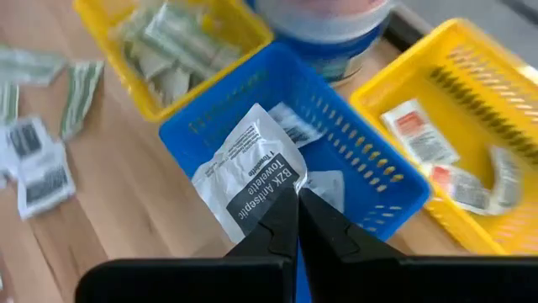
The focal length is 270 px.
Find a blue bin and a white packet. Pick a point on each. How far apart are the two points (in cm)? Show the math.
Blue bin: pixel (387, 188), depth ≈ 19.9 cm
White packet: pixel (256, 165), depth ≈ 12.3 cm
Difference across the image ≈ 9.4 cm
Depth difference = 19.9 − 12.3 = 7.6 cm
Total distance = √(difference across the image² + depth difference²) = √(9.4² + 7.6²) = 12.1 cm
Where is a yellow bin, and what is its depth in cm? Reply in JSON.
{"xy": [232, 23], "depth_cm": 24.8}
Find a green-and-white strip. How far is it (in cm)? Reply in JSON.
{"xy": [87, 71], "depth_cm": 27.5}
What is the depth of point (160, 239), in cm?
22.1
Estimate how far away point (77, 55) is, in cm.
28.4
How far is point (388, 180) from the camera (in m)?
0.192
